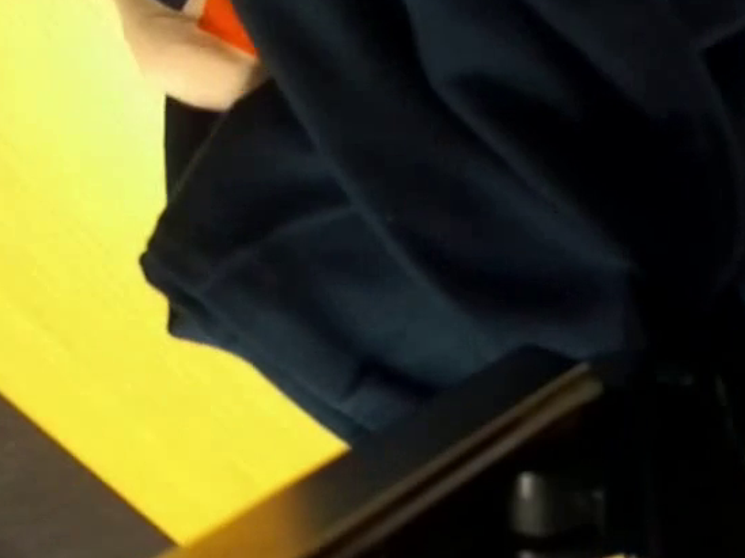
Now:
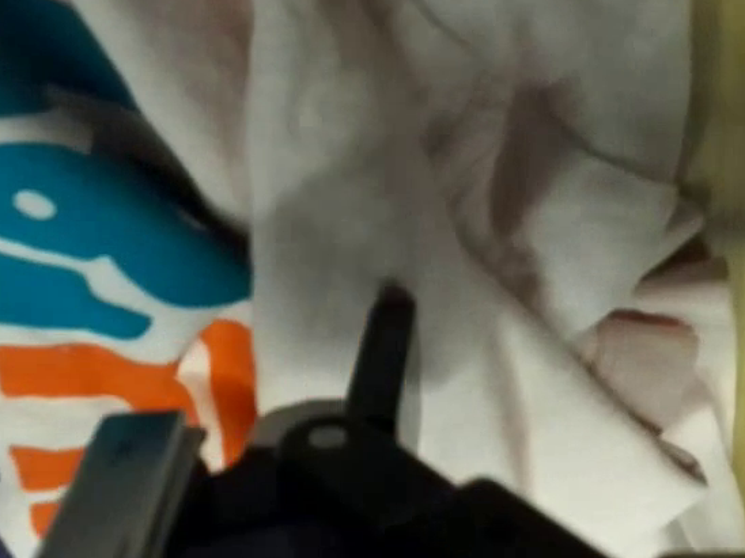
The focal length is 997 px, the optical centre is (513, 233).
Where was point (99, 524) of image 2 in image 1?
on the gripper
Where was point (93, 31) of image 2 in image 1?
out of view
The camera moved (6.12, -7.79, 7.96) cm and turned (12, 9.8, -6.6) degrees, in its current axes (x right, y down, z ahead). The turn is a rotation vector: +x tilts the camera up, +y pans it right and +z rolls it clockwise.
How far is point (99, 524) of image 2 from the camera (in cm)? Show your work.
Match in image 1: it moves with the camera, so can't triangulate
Estimated depth ≈ 9.7 cm
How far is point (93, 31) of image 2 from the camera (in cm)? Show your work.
Match in image 1: out of view, so can't triangulate
Estimated depth ≈ 14.6 cm
